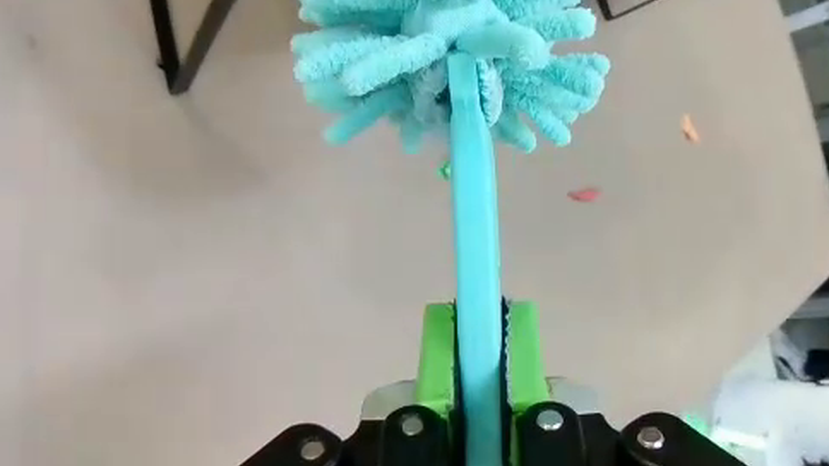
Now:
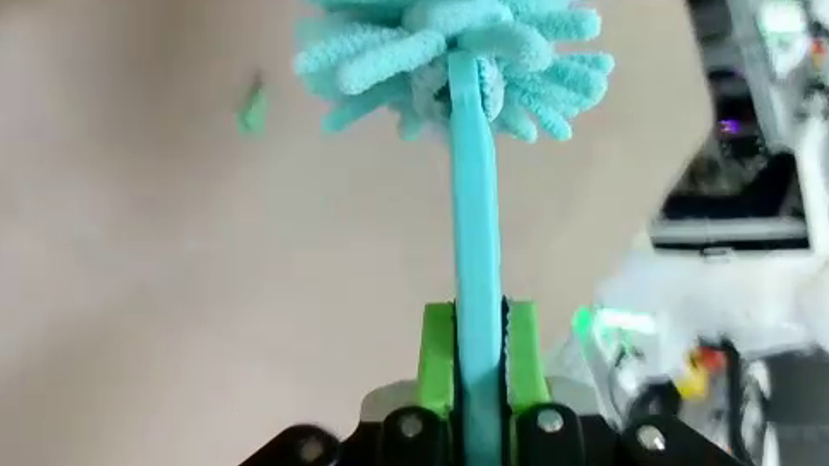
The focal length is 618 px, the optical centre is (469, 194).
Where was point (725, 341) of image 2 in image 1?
[824, 464]
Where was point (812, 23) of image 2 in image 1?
out of view
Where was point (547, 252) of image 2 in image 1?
[667, 341]
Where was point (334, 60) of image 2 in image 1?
moved
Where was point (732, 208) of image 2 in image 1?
out of view
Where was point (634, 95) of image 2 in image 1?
[762, 223]
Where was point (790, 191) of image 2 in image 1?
out of view
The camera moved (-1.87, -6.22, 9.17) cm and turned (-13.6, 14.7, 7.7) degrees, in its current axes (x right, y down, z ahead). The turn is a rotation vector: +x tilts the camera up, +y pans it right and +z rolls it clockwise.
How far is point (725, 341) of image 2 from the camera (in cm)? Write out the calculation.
In image 1: (824, 464)
Lens distortion: too large to triangulate
Depth ≈ 71.1 cm
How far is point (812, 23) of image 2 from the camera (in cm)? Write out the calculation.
In image 1: out of view, so can't triangulate
Depth ≈ 153.3 cm
